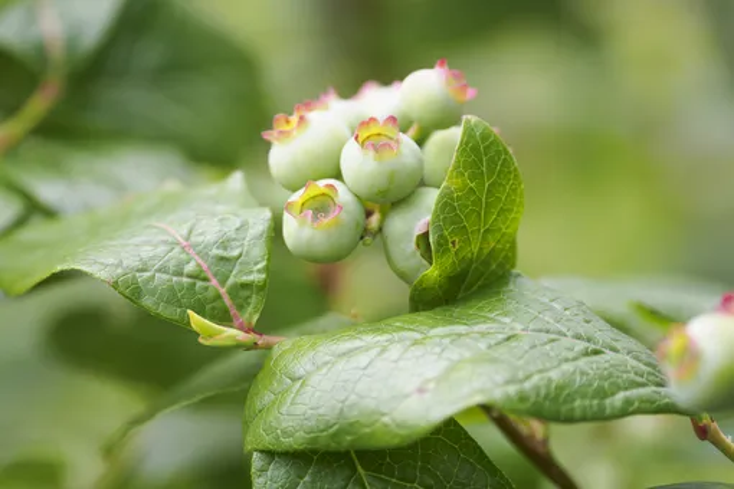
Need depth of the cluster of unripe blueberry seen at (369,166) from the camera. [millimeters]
Approximately 150 mm.
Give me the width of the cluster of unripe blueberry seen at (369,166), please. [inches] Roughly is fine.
Looks like 1 in.
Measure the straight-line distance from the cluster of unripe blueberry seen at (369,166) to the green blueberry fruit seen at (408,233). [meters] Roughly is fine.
The distance is about 0.01 m.
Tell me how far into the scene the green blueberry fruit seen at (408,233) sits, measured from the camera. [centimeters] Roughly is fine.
Depth: 15 cm.
